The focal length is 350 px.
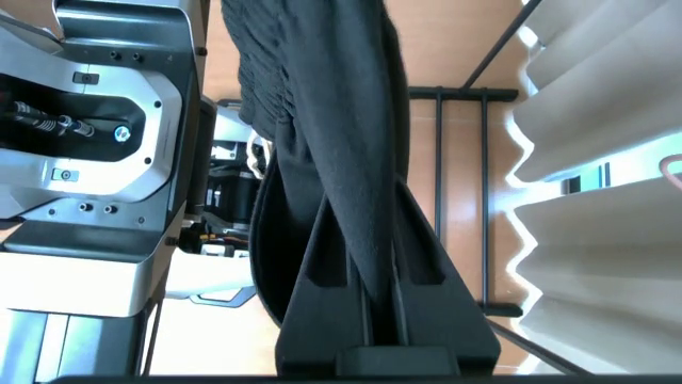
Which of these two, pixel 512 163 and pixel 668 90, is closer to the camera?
pixel 668 90

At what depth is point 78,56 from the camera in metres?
0.373

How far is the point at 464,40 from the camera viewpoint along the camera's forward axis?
51.47 inches

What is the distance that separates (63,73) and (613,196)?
987 mm

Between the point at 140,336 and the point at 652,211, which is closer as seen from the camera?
the point at 140,336

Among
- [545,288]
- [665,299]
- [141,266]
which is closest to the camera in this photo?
[141,266]

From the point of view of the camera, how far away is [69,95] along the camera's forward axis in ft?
1.189

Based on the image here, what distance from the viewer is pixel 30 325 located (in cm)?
34.4

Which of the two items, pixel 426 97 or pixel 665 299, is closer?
pixel 665 299

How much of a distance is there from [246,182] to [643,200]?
97.1 cm

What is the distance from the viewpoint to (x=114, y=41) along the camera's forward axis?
0.382 m

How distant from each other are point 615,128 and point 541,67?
1.506ft

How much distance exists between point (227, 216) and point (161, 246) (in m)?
0.667

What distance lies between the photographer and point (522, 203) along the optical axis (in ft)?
3.976

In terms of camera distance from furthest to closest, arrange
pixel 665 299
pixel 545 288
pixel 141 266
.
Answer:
pixel 545 288, pixel 665 299, pixel 141 266

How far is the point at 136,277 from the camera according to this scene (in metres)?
0.352

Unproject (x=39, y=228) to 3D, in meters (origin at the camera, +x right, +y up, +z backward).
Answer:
(-0.326, -0.037, -0.366)

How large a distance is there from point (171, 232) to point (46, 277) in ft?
0.404

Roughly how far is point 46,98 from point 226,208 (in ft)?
2.277

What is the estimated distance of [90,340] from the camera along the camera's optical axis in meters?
0.342

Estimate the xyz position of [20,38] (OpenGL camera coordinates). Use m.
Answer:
(-0.314, 0.154, -0.330)

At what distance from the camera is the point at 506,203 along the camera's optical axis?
121.8 cm

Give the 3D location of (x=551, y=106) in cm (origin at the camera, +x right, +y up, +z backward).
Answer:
(65.6, 27.3, -103.4)
